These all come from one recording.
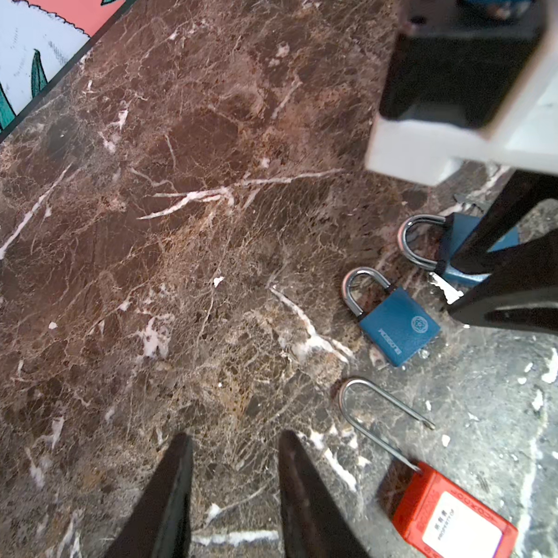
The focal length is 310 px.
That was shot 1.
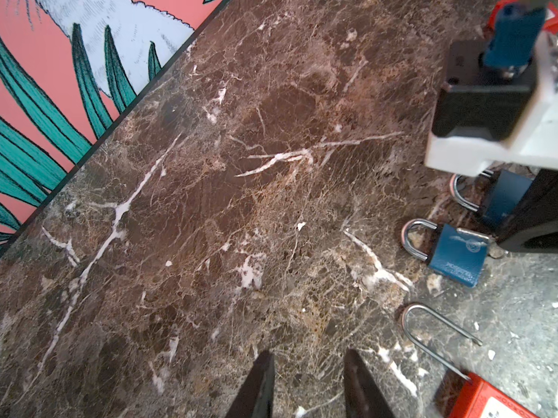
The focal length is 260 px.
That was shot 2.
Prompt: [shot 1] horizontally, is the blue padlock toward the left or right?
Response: right

